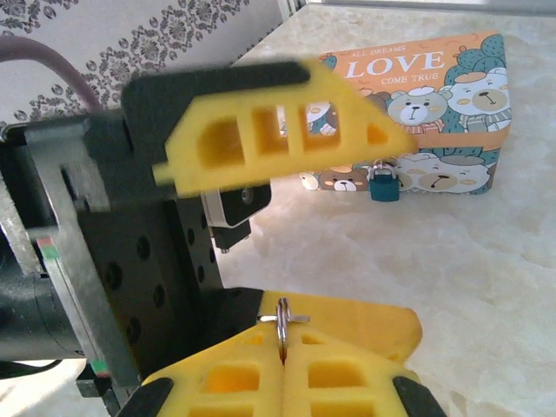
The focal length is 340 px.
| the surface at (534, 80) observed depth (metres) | 0.340 |
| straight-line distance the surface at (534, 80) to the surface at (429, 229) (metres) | 0.208 |
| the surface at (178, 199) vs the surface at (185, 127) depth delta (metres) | 0.049 |
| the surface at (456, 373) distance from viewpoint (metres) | 0.214 |
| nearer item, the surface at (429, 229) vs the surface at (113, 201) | surface at (113, 201) |
